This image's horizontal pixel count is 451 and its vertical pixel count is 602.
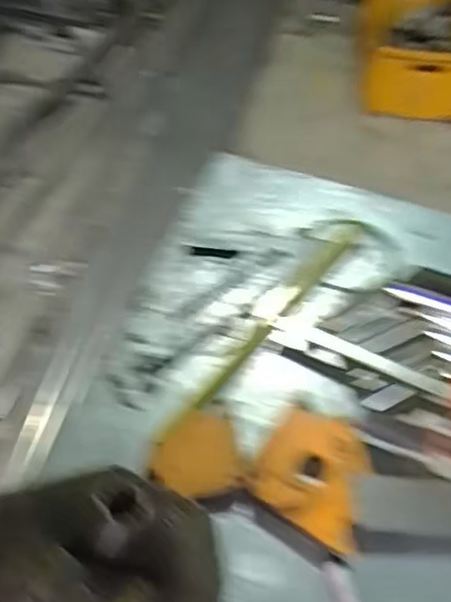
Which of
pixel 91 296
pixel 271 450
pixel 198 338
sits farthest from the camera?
pixel 91 296

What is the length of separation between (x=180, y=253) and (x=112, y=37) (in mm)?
1826

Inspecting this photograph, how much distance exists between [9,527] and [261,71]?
194.7cm

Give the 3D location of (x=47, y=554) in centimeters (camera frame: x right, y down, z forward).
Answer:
(-6.9, 9.8, 24.7)

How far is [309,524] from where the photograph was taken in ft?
1.67

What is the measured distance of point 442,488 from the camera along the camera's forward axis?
0.53 m

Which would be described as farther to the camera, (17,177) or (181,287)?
(17,177)

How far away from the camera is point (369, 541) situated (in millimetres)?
508

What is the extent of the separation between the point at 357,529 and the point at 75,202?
1586 millimetres

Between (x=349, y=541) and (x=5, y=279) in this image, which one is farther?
(x=5, y=279)

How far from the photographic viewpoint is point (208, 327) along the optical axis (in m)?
0.64

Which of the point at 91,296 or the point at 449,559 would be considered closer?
the point at 449,559

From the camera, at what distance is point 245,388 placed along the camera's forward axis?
60.0cm

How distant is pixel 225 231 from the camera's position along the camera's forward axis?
71.2 centimetres

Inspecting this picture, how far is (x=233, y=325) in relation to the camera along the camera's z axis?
64.0cm

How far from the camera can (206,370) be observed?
0.61 meters

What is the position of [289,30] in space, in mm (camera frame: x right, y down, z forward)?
(227, -950, 2255)

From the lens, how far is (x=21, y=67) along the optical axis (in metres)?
2.01

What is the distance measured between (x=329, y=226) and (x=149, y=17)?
1.79m

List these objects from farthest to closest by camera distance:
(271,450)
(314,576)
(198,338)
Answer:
1. (198,338)
2. (271,450)
3. (314,576)

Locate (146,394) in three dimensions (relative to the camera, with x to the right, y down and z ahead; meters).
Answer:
(-0.074, 0.087, 0.597)

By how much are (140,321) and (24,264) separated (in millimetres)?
1142

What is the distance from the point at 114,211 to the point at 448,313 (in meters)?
1.31
